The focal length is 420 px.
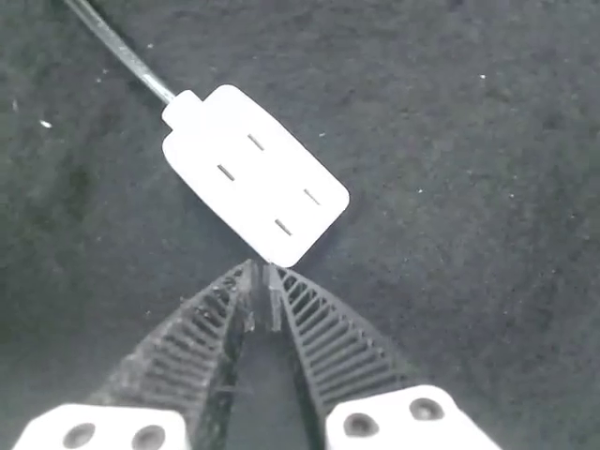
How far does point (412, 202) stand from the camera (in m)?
0.138

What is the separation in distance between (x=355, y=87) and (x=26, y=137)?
0.336ft

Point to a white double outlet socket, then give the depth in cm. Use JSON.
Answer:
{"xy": [255, 172], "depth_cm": 12.4}

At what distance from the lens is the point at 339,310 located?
4.11 inches

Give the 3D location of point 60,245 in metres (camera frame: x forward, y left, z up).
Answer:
(0.135, 0.074, -0.009)

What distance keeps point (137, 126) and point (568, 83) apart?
137mm

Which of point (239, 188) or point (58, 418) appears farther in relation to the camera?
point (239, 188)

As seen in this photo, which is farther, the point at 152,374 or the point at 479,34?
the point at 479,34

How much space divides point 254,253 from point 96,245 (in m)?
0.050

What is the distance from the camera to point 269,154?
0.407ft

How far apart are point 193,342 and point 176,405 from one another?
0.016 m

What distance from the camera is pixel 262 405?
0.142 metres

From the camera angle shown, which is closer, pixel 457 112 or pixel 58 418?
pixel 58 418

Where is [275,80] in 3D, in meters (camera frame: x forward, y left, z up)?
(0.133, 0.006, 0.043)

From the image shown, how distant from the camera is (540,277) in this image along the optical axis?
0.141 meters

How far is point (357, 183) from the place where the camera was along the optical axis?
13.6 cm

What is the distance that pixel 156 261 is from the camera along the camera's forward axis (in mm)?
136

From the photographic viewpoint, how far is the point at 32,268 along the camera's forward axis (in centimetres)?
13.5
